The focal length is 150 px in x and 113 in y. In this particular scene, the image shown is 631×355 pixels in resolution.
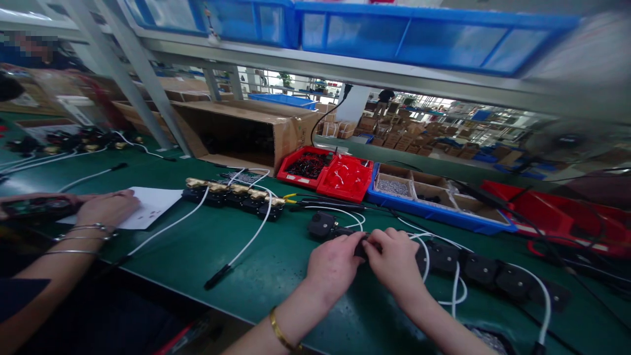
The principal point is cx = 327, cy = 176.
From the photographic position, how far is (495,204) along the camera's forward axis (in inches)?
20.26

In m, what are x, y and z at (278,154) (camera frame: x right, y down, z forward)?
(-0.166, -0.102, 0.528)

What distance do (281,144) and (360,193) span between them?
340 millimetres

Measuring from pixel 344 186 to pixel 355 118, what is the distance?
11.713 feet

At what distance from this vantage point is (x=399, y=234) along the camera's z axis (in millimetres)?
302

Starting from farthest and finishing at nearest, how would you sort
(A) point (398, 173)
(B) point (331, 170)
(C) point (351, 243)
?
(A) point (398, 173) → (B) point (331, 170) → (C) point (351, 243)

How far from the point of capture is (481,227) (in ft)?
1.550

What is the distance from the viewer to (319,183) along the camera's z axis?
0.517 meters

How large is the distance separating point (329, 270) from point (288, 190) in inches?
14.30

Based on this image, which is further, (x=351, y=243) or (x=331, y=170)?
(x=331, y=170)

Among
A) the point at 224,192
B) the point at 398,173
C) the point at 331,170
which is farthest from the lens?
the point at 398,173

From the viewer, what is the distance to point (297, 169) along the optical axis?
0.579 meters

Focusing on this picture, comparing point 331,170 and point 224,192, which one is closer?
point 224,192

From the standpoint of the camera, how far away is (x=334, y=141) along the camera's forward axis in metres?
1.085

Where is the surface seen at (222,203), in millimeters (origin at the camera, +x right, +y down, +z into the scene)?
(-285, 94, 422)

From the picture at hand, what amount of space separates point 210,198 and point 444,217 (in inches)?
27.27

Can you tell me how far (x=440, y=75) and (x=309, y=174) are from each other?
17.97 inches

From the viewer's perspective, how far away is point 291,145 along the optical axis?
1.969ft

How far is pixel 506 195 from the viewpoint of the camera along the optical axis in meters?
0.546

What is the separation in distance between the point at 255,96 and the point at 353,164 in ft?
2.224

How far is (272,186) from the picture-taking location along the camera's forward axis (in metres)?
0.561

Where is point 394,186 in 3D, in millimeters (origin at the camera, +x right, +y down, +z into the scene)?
(258, 43, 584)
